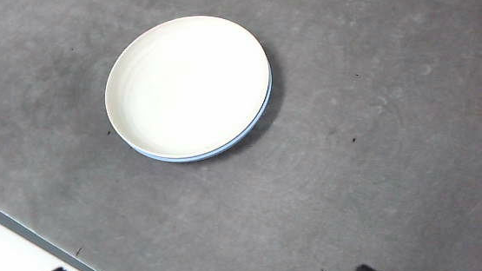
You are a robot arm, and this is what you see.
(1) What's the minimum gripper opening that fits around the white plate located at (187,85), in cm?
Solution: About 20.1 centimetres.
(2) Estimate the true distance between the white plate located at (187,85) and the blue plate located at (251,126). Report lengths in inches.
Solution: About 4.5 inches.
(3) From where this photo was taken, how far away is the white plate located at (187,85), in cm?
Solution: About 50.0 centimetres.
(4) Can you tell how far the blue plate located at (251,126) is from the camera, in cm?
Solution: About 44.3 centimetres.
